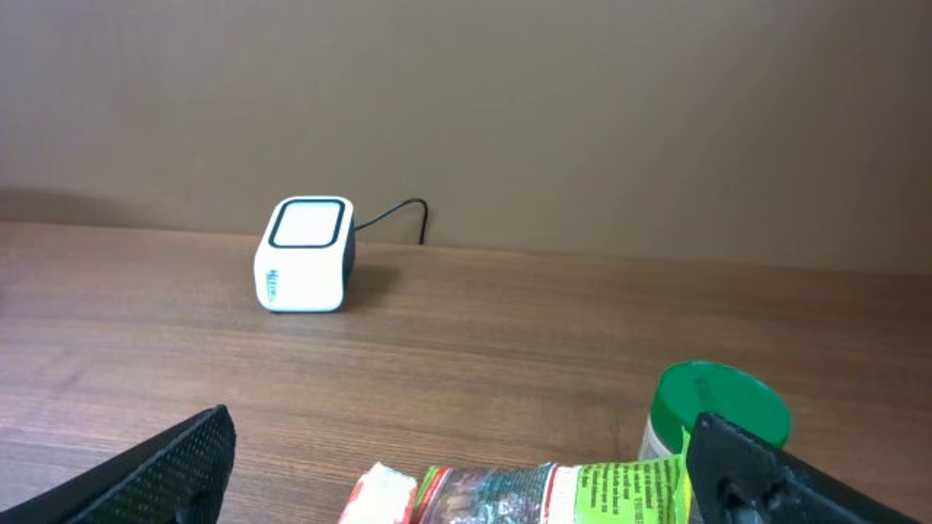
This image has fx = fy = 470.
State the up/down offset of the green packet at (613,492) from the gripper's pointing line in the gripper's own frame. Answer in centimetres. Just the number. Use signs: + is down.
12.0
How much approach distance remains between the fingertips and the green packet at (613,492)? Answer in centimetres. Just the number.
8.5
Give the horizontal offset in the image from the fingertips to the green packet at (613,492). Answer in centimetres. Just the number. Positive means right.
7.1
